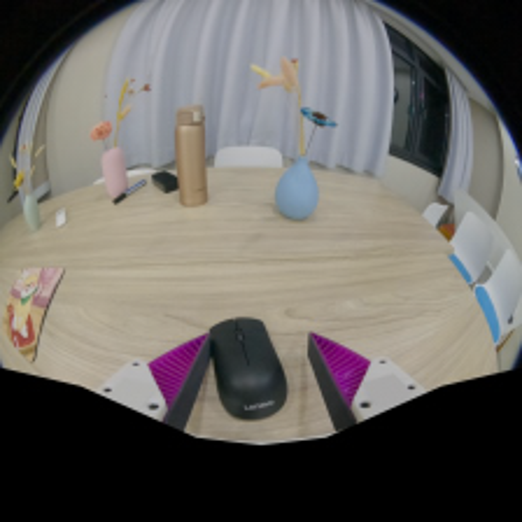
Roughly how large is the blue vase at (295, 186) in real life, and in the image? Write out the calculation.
Physical size ≈ 8.3 cm
Edges: (283, 175), (315, 206)
Size in pixels = √((315 − 283)² + (206 − 175)²) = 45 px
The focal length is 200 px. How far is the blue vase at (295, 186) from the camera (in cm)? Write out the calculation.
Depth = focal length × physical size ÷ size in pixels = 200 × 8.3 ÷ 45 = 36.9 cm
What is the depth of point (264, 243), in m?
0.333
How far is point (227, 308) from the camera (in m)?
0.231
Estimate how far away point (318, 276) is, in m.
0.286
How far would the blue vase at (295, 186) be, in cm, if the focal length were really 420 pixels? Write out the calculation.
Depth = focal length × physical size ÷ size in pixels = 420 × 8.3 ÷ 45 = 77.5 cm
